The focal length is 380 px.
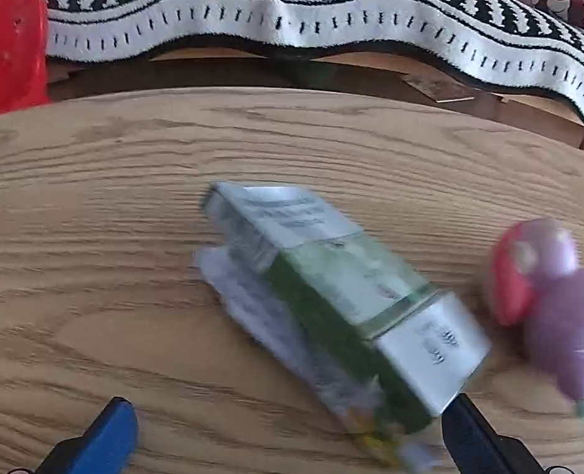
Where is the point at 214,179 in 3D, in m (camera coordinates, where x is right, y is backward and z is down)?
(-0.039, -0.188, -0.029)

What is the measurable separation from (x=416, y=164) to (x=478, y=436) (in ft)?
0.526

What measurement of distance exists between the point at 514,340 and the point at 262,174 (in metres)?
0.141

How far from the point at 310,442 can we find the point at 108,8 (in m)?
0.873

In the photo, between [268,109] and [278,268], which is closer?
[278,268]

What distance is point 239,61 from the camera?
0.863m

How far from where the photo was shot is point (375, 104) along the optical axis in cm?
25.3

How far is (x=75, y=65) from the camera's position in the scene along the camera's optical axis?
72.0cm

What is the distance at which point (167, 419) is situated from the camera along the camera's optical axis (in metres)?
0.109

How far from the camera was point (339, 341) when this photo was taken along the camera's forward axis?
0.328 ft

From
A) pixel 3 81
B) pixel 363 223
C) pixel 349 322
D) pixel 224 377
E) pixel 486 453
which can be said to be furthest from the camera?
pixel 3 81

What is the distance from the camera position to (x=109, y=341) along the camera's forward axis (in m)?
0.126

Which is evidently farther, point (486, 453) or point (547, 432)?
point (547, 432)

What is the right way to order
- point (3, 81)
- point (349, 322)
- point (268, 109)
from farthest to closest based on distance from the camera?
point (3, 81), point (268, 109), point (349, 322)

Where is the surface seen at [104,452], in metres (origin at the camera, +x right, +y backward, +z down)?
(-0.050, -0.080, 0.055)

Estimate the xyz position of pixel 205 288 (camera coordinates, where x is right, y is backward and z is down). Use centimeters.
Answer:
(-3.3, -14.4, 2.0)

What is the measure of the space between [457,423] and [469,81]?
31.71 inches

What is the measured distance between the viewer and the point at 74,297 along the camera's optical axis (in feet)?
0.451

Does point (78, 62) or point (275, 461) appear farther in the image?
point (78, 62)

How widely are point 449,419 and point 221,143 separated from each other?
17.8 cm

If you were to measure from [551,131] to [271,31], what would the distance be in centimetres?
116.9

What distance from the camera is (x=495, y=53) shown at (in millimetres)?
660

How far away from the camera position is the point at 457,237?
0.172 meters
